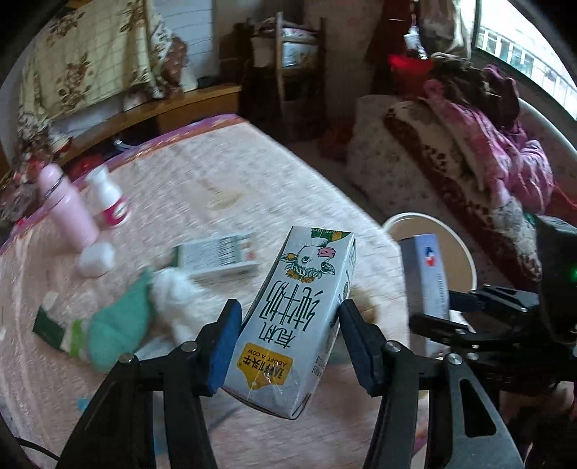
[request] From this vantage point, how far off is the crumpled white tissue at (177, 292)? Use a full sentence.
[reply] The distance between the camera and the crumpled white tissue at (177, 292) comes out to 192 mm.
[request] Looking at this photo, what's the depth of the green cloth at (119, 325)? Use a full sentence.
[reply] The distance between the camera and the green cloth at (119, 325) comes out to 172 mm.
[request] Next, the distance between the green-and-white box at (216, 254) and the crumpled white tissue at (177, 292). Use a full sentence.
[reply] The green-and-white box at (216, 254) and the crumpled white tissue at (177, 292) are 71 mm apart.
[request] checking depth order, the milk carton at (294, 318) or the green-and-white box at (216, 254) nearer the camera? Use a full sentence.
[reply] For the milk carton at (294, 318) versus the green-and-white box at (216, 254), closer to the camera is the milk carton.
